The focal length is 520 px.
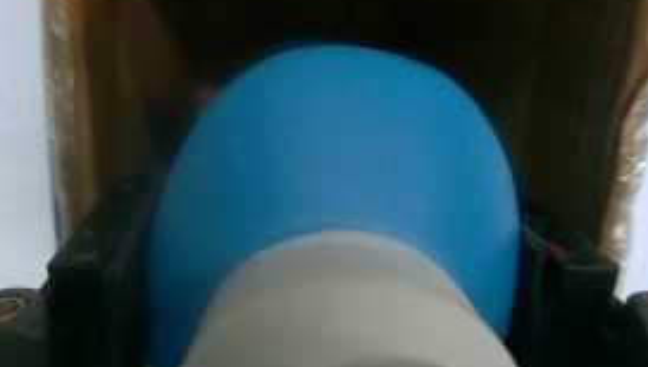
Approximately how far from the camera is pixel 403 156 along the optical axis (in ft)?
0.247

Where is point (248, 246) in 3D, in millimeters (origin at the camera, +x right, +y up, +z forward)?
(-10, -9, 69)

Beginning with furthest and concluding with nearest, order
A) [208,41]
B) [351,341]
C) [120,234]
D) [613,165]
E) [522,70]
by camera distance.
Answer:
[208,41] > [522,70] > [613,165] > [120,234] > [351,341]

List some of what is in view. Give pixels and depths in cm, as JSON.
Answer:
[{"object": "open cardboard box", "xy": [110, 67], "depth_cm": 9.8}, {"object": "blue bottle", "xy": [334, 153], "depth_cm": 7.2}, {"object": "white cap", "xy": [351, 365], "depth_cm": 5.0}]

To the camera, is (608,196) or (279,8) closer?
(608,196)

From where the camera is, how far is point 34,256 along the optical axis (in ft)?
0.841

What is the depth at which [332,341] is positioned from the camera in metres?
0.051

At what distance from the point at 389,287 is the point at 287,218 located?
0.018 meters

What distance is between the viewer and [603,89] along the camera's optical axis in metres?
0.098

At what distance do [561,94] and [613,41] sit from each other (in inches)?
0.64

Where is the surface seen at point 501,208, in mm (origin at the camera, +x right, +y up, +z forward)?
(27, -4, 83)

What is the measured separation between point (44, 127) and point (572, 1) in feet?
0.758

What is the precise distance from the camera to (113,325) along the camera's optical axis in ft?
0.222

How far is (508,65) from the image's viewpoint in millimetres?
130

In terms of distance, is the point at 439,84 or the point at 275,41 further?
the point at 275,41

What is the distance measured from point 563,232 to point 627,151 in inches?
0.85

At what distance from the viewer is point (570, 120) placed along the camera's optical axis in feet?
0.350

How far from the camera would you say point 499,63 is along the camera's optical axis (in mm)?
135
